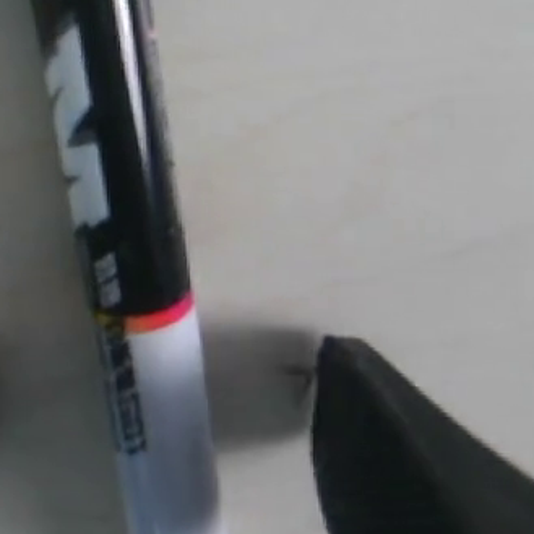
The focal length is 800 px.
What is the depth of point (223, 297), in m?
0.118
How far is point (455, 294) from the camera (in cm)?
12.0
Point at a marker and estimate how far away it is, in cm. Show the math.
Location: (125, 202)
Edges: (72, 225), (175, 205)
Size in the image = √((175 − 72)² + (225 − 205)²) = 105 px
True size ≈ 1.3 cm
Depth = focal length × true size / size in the image = 800 × 1.3 / 105 = 9.9 cm
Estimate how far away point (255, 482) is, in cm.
12.9
